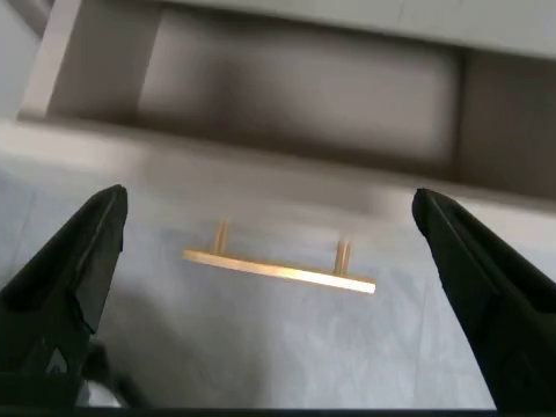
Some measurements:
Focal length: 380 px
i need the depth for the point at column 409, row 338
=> 0.691 meters
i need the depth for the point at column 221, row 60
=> 0.382 meters
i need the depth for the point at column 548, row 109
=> 0.252 meters
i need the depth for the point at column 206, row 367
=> 0.667 meters
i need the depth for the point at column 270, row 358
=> 0.672 meters
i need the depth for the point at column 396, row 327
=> 0.693 meters
